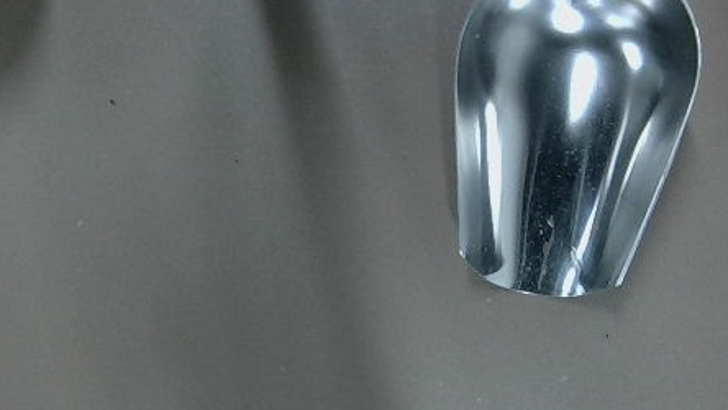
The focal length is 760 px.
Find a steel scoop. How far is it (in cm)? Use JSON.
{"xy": [579, 51], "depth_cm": 30.5}
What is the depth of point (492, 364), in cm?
34.0
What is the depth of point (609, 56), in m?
0.304
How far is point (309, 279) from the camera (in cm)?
34.5
